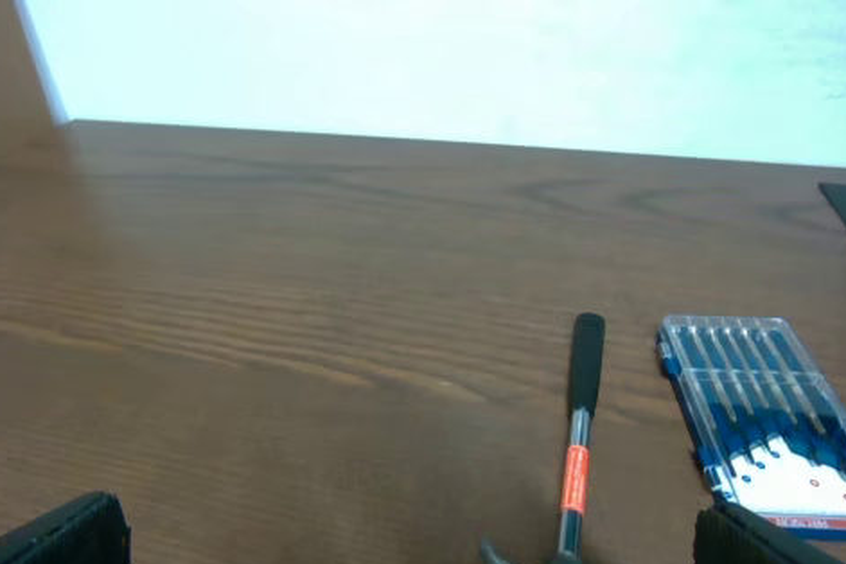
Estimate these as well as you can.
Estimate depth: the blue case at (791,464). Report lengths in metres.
0.263 m
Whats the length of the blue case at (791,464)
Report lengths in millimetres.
131 mm
